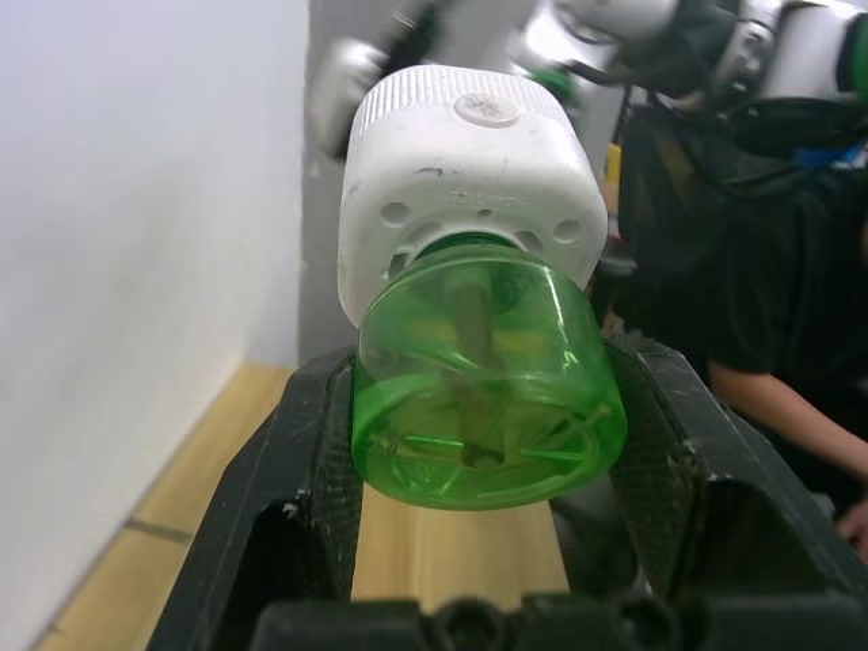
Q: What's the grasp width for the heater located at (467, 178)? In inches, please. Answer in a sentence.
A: The heater located at (467, 178) measures 2.1 in across.
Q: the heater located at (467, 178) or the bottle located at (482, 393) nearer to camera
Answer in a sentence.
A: Of the heater located at (467, 178) and the bottle located at (482, 393), the lower depth value goes to the bottle.
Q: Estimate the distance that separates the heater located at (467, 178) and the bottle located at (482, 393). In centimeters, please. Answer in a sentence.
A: Taking depth into account, the heater located at (467, 178) and the bottle located at (482, 393) are 4.3 cm apart.
